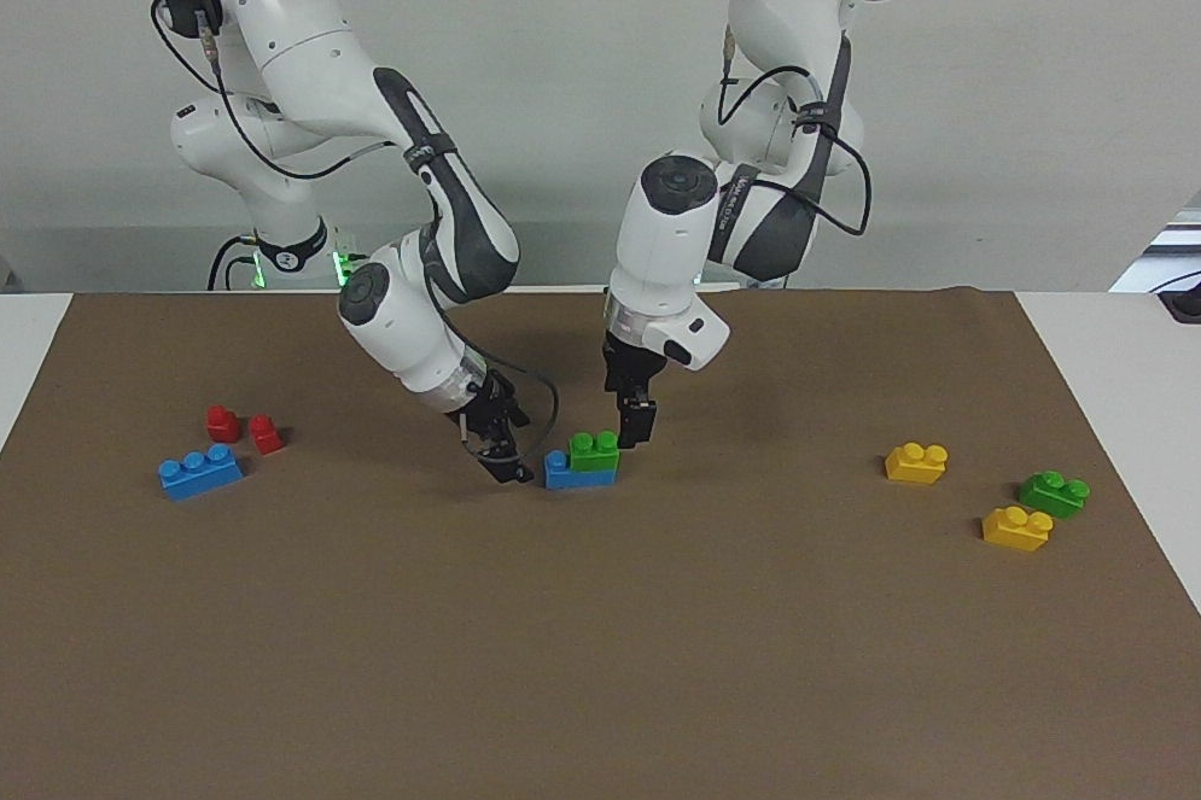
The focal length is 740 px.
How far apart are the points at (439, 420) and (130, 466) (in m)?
0.43
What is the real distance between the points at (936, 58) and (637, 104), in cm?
64.2
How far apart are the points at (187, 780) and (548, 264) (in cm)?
155.1
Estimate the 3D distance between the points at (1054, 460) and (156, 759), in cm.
123.7
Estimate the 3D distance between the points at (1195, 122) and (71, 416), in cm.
245.3
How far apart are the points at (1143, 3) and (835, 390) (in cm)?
121.4
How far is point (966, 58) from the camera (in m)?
1.61
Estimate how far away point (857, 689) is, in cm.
86.7
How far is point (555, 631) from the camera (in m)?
0.91
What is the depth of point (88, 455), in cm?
104.1
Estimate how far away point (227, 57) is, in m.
0.96
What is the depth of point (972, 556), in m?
0.97
